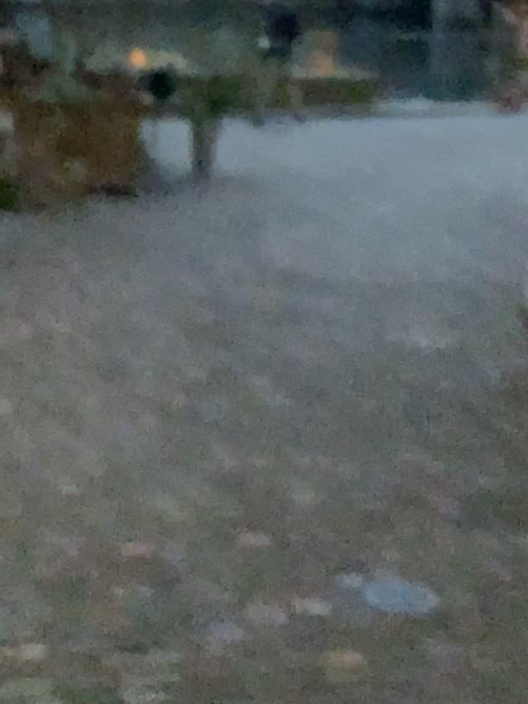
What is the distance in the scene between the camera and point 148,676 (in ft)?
10.1

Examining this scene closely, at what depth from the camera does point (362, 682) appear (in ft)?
10.1

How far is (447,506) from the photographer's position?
4209 mm

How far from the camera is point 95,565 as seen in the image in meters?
3.65

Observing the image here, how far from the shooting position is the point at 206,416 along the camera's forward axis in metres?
4.99

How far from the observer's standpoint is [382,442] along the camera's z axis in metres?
4.81

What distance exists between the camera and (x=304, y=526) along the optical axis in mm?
3995

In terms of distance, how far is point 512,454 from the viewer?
15.6 feet
